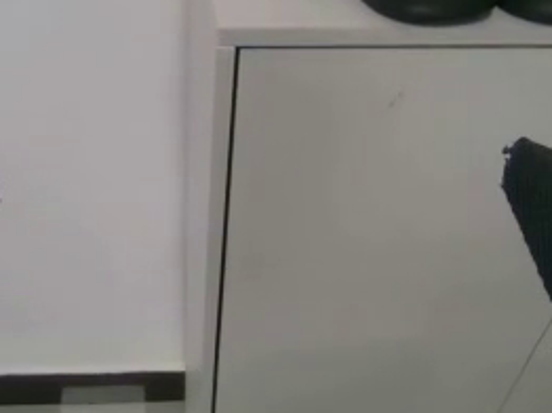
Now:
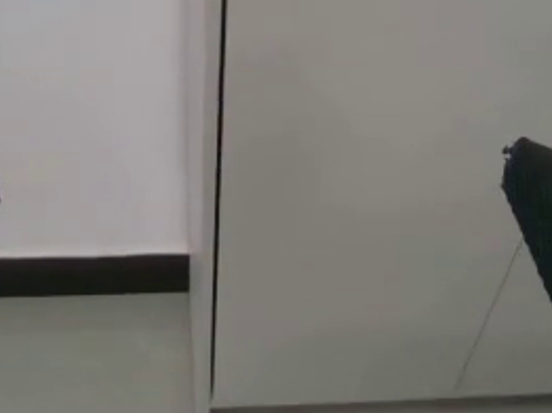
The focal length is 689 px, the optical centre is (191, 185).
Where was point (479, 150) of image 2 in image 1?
[448, 376]
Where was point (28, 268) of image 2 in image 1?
[35, 380]
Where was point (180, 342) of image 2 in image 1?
out of view
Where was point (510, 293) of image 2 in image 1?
out of view
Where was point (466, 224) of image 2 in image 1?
out of view
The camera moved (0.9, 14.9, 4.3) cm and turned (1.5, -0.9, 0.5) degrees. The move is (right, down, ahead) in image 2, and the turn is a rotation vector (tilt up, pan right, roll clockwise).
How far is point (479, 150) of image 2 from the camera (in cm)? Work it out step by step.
Same point in image 1: (448, 376)
Lens distortion: small
Without the rotation = (448, 376) rotated by (-1.5, 0.9, -0.5) degrees = (464, 394)
Shift in y = 394 - 150 = 244 px
Pixels from centre = 394 - 185 = 209 px
Depth = (focal length × move down - pixels from centre × move ahead) / shift = (689 × 14.9 - 209 × 4.3) / 244 = (10266.1 - 898.7) / 244 = 9367.4 / 244 = 38.4 cm
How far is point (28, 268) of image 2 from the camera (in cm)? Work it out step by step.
Same point in image 1: (35, 380)
Lens distortion: small
Without the rotation = (35, 380) rotated by (-1.5, 0.9, -0.5) degrees = (47, 400)
Shift in y = 400 - 268 = 132 px
Pixels from centre = 400 - 185 = 215 px
Depth = (focal length × move down - pixels from centre × move ahead) / shift = (689 × 14.9 - 215 × 4.3) / 132 = (10266.1 - 924.5) / 132 = 9341.6 / 132 = 70.8 cm
